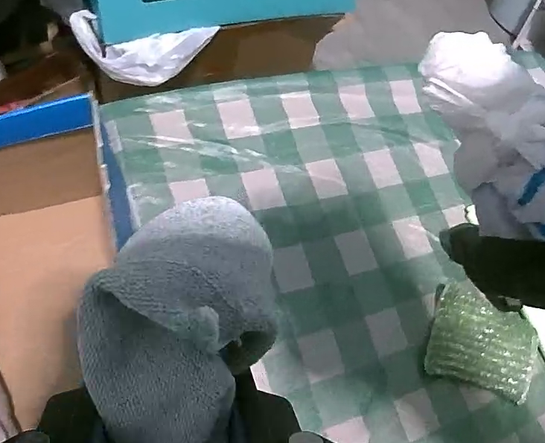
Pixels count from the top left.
<question>Check whether the camera can see a checked tablecloth.</question>
<answer>yes</answer>
<question>At which pixel can you see a grey-blue knitted sock, and how far away, in centimeters?</question>
<answer>(176, 324), 8 centimetres</answer>
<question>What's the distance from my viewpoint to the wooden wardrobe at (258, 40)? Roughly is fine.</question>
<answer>not in frame</answer>
